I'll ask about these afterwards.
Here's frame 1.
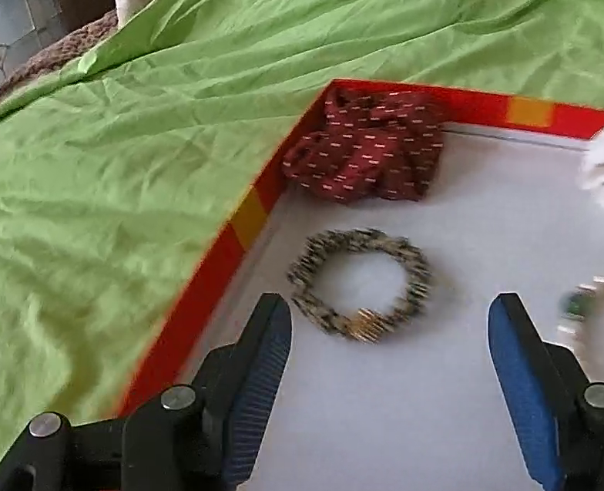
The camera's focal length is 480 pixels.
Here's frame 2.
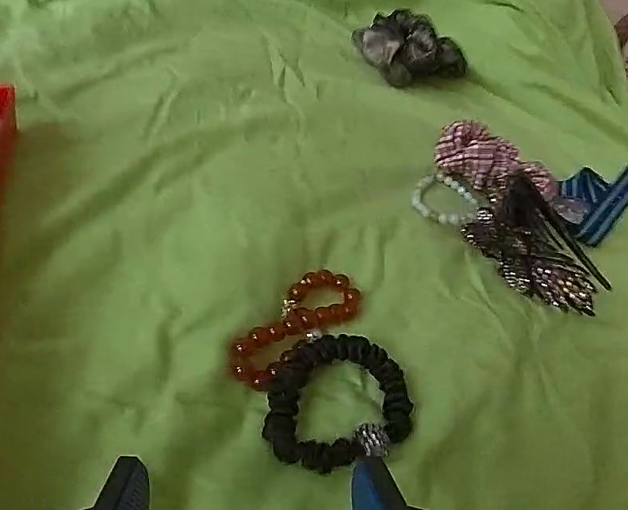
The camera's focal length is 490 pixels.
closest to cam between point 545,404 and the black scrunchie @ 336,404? The black scrunchie @ 336,404.
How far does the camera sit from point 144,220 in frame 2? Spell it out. Twenty centimetres.
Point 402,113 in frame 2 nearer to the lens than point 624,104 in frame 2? Yes.
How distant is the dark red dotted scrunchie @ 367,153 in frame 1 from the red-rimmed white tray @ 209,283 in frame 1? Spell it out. Ten centimetres.
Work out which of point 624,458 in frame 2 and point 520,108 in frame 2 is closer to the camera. Point 624,458 in frame 2.
